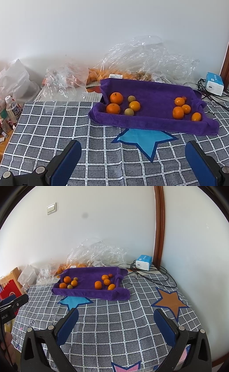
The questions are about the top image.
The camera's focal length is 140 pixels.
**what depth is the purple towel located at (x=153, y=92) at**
Its depth is about 0.502 meters.

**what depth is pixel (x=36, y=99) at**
Its depth is about 0.480 meters.

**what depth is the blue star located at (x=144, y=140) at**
Its depth is about 0.313 meters.

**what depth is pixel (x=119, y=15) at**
Its depth is about 0.527 meters.

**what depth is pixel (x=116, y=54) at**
Its depth is about 0.570 meters.

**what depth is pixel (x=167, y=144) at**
Its depth is about 0.297 meters.

